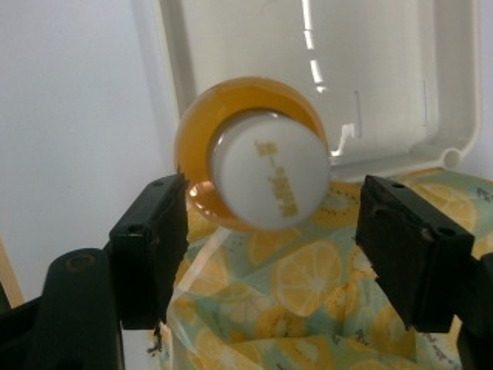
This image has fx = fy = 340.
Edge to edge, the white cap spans 0.030 m.
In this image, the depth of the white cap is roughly 0.086 m.
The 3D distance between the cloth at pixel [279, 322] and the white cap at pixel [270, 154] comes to 0.218 m.
